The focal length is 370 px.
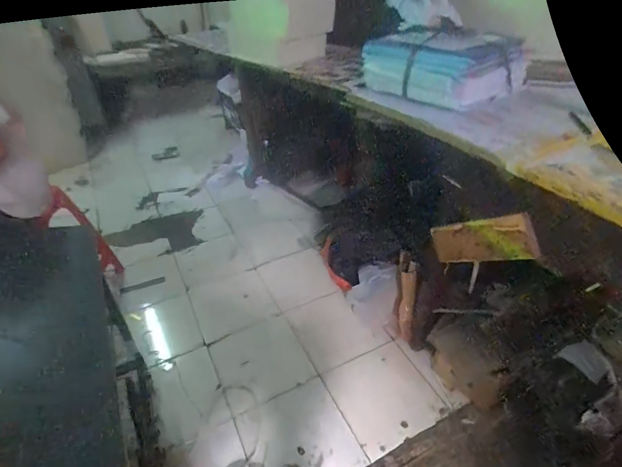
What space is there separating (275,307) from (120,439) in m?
0.684

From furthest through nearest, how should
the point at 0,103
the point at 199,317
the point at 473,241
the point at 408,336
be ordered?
the point at 199,317 > the point at 408,336 > the point at 0,103 > the point at 473,241

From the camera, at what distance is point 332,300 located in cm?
141.3

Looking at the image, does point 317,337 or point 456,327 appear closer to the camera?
point 456,327

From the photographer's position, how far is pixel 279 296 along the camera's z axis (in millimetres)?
1511

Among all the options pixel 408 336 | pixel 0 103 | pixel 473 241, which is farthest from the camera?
pixel 408 336

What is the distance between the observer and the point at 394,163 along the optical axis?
3.602 ft

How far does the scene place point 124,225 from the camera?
88.91 inches

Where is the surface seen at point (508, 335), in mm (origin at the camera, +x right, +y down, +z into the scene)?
(564, 293, 1069)

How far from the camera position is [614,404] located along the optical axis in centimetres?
88.4

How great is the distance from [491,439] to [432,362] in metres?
0.257

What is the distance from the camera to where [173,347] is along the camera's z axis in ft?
5.040

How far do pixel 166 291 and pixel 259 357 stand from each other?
0.541 metres

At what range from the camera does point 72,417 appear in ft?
3.090

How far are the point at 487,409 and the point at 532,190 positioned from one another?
634 mm

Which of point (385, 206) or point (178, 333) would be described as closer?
point (385, 206)

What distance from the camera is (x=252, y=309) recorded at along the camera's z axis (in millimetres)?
1525

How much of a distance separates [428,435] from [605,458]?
1.334 feet

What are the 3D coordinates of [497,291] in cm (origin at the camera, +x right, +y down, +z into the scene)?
(53.2, 16.4, 106.8)

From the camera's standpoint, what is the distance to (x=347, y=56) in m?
1.307

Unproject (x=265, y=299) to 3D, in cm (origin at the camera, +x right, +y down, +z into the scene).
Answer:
(-18.5, 26.9, 152.4)

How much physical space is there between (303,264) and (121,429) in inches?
31.70

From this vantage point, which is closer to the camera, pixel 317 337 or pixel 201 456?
pixel 201 456
